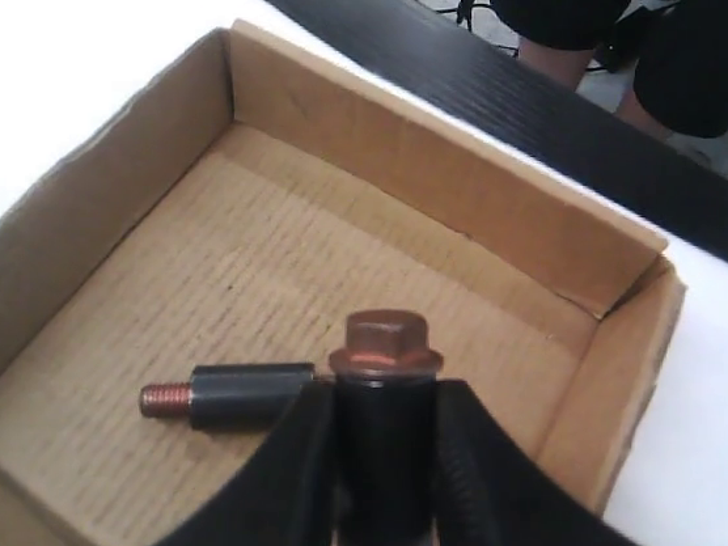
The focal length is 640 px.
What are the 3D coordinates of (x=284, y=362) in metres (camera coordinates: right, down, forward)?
(-0.024, 0.027, 0.199)

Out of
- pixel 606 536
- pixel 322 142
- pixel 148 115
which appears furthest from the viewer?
pixel 322 142

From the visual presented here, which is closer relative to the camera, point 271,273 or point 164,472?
point 164,472

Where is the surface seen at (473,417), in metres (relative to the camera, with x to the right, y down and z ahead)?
(0.017, 0.022, 0.101)

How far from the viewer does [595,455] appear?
6.42 inches

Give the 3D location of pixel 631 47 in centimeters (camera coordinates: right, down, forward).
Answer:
(51.2, -43.1, 120.6)

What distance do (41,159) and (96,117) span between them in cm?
2.4

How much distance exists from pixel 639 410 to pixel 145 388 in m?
0.135

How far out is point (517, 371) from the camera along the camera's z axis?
0.664 ft

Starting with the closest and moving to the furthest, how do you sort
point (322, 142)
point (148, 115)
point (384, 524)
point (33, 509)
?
point (384, 524)
point (33, 509)
point (148, 115)
point (322, 142)

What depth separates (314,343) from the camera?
7.96 inches

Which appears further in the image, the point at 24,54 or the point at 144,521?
the point at 24,54

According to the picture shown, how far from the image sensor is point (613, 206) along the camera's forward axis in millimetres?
233

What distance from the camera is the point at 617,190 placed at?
0.236 meters

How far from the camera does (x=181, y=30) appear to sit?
0.251m

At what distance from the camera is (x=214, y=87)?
0.710 feet

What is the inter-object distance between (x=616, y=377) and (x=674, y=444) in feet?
0.132

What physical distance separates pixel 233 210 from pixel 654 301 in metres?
0.136

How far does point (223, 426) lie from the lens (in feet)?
0.604

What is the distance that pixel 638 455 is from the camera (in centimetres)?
19.6

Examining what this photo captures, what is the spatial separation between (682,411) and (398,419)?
0.447 ft

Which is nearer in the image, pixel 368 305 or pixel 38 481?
pixel 38 481

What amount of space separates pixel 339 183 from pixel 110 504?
0.397ft
